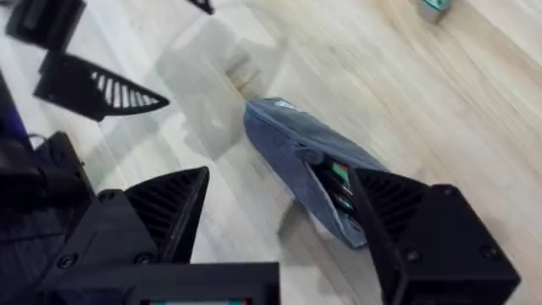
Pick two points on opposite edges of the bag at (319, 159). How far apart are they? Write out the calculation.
Actual size ≈ 9.0 cm
Edges: (291, 189), (342, 136)
Size in the image = sqrt((342 - 291)^2 + (189 - 136)^2) = 74 px
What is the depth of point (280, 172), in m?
0.39
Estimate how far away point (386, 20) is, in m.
0.43
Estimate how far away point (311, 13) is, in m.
0.46
